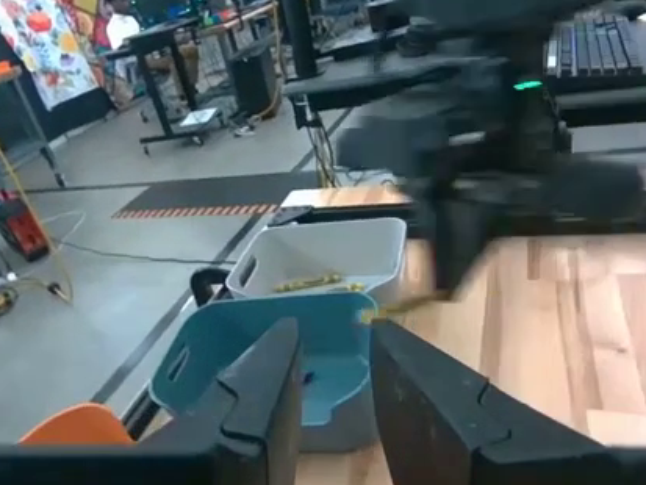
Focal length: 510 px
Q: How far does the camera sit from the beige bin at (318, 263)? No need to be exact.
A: roughly 2 ft
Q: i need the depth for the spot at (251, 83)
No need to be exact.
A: roughly 14 ft
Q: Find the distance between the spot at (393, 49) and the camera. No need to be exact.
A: roughly 4 ft
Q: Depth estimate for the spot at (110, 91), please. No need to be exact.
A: roughly 18 ft
